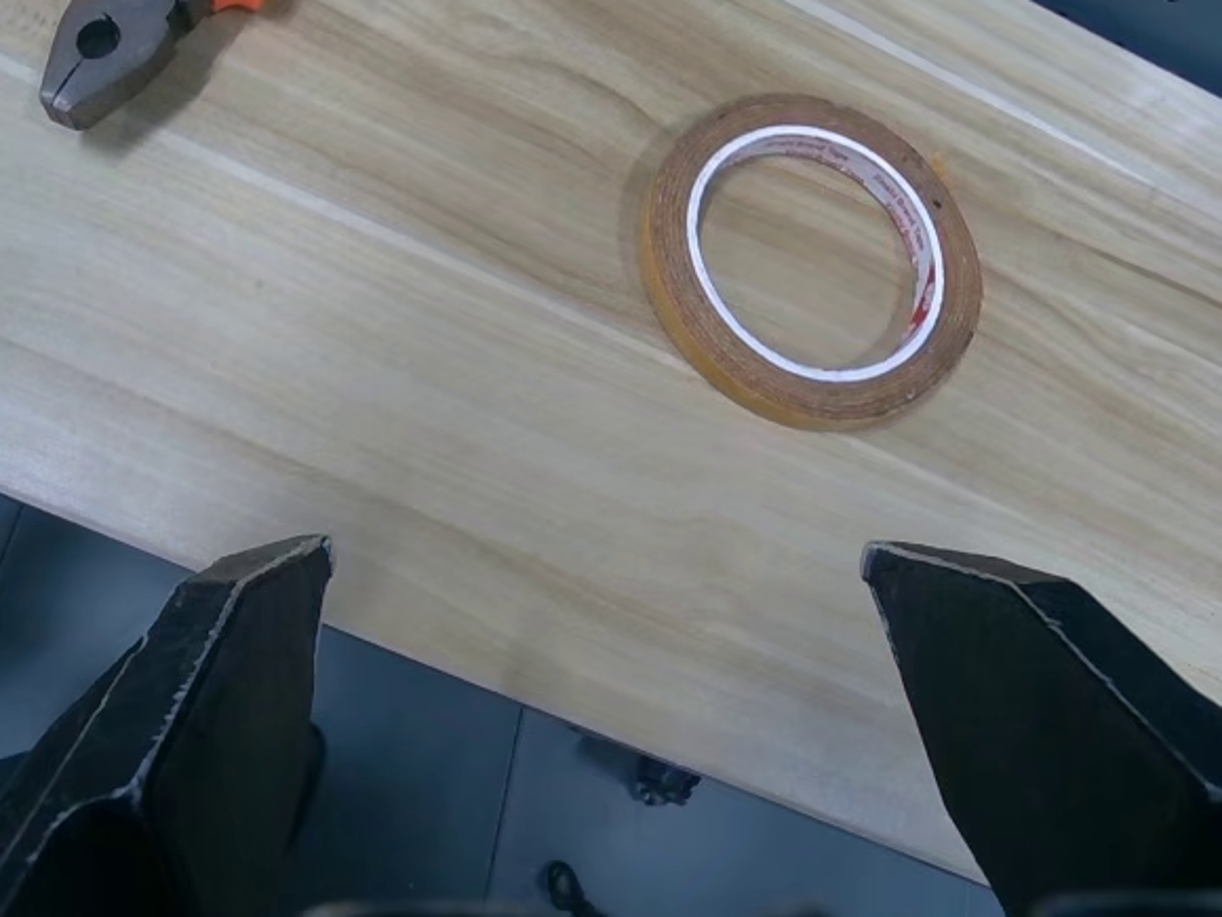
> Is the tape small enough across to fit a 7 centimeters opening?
nope
